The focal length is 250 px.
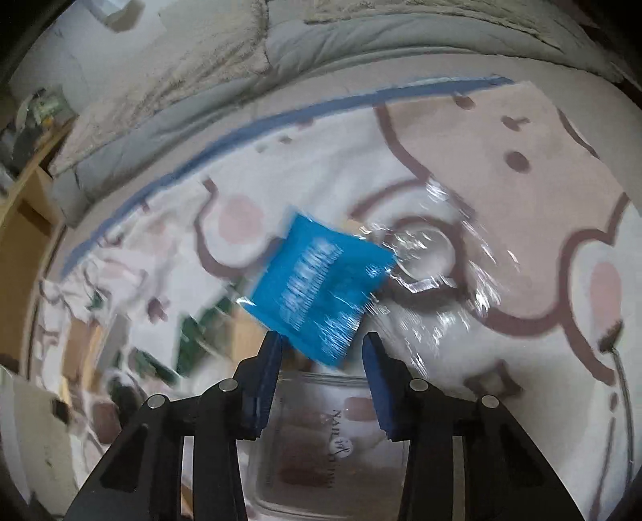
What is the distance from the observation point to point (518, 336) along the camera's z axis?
0.095m

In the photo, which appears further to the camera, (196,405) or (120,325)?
(120,325)

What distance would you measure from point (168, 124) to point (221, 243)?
43.0 cm

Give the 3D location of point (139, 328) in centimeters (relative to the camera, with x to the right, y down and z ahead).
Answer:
(-16.3, 4.7, 17.3)

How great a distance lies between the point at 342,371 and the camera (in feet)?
0.388

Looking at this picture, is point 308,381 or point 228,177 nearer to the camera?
point 308,381

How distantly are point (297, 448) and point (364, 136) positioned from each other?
21.4 centimetres

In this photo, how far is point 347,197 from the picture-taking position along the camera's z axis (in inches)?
6.48

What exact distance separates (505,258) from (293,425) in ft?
0.478

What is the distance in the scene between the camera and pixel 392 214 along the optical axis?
149 millimetres

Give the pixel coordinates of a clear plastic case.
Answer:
(333,437)

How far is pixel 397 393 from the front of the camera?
0.245ft

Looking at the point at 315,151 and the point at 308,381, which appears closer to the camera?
the point at 308,381

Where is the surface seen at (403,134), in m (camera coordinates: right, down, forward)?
(0.066, -0.116, 0.171)

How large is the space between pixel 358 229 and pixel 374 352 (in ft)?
0.264

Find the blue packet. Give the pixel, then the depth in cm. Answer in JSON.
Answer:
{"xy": [317, 281], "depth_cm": 11.5}

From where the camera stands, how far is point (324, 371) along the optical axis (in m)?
0.120

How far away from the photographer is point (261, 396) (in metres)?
0.075

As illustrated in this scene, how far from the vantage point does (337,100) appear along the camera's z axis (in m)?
0.238
